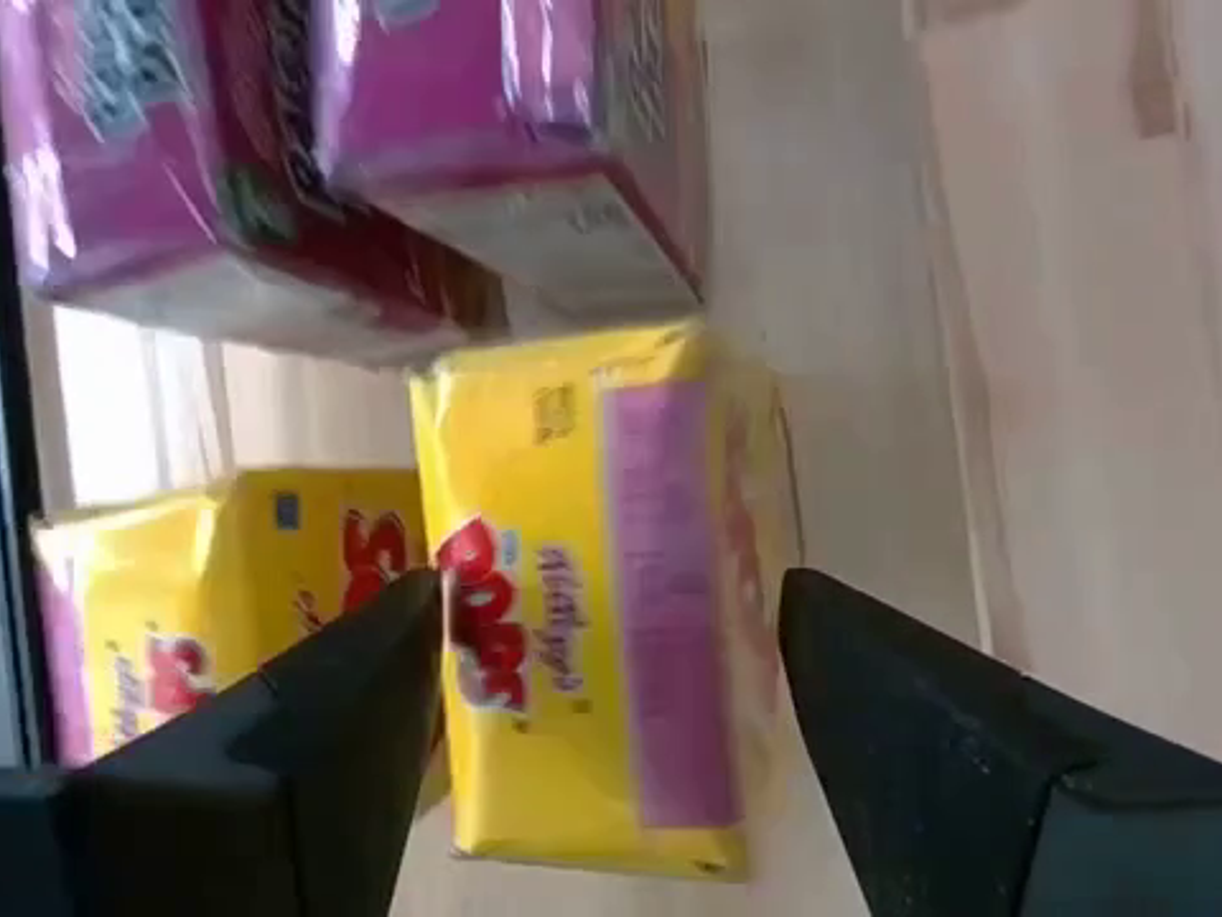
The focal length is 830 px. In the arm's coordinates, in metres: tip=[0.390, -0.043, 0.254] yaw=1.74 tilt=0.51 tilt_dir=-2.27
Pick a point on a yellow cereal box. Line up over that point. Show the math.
Yellow cereal box: at (604, 599)
Going straight down, the gripper lands at: (623, 609)
Gap right in the picture: about 0.000 m
Gap up in the picture: about 0.003 m
Picture right, in the arm's axes = (cos(yaw), sin(yaw)) = (cos(1.74), sin(1.74)) = (-0.168, 0.986)
Picture up, in the arm's axes = (-sin(yaw), cos(yaw)) = (-0.986, -0.168)
Move = gap right * picture right + gap up * picture up = 0.000 * (-0.168, 0.986) + 0.003 * (-0.986, -0.168) = (-0.003, -0.001) m
Target = tip + move = (0.390, -0.043) + (-0.003, -0.001) = (0.387, -0.044) m
Distance to move = sqrt((-0.003)^2 + (-0.001)^2) = 0.003 m
Already lined up (within 0.02 m)? 0.003 < 0.02, so yes
